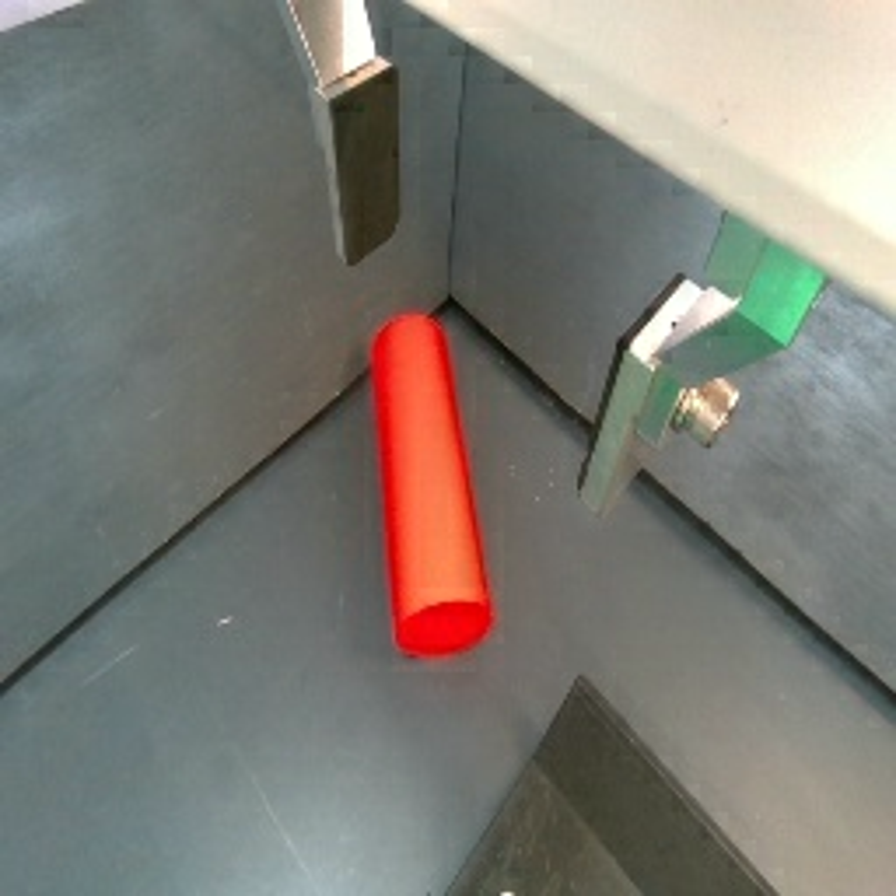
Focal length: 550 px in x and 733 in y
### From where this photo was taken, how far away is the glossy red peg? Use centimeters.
28.4 cm

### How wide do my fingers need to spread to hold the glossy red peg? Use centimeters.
4.7 cm

